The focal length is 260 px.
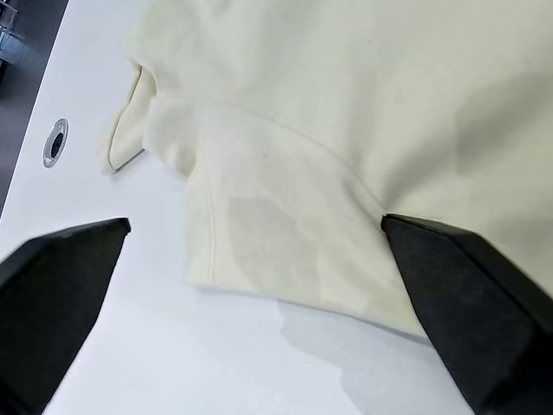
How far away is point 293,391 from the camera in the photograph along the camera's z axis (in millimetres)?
105

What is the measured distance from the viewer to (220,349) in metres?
0.129

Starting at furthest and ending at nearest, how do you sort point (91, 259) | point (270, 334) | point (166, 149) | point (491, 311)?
point (166, 149)
point (270, 334)
point (91, 259)
point (491, 311)

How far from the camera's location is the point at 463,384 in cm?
6.0

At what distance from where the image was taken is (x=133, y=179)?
207 millimetres

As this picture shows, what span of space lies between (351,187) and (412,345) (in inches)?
2.40

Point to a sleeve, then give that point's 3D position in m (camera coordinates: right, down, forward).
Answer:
(250,234), at (-0.013, 0.014, 0.130)

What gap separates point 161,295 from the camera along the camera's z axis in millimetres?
161

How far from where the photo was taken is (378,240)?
0.096 m

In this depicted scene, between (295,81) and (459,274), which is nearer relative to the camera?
(459,274)

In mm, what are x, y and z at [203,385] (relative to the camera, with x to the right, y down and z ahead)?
(-37, 91, 130)

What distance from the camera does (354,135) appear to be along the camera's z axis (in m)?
0.110

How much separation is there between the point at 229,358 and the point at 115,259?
7.3 centimetres

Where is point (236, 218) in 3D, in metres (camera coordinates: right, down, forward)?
(-0.021, 0.006, 0.136)

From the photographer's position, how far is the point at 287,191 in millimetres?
122

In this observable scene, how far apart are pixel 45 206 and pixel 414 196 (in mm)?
367

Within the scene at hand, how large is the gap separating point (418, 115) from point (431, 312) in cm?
6.8

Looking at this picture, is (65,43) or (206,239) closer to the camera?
(206,239)
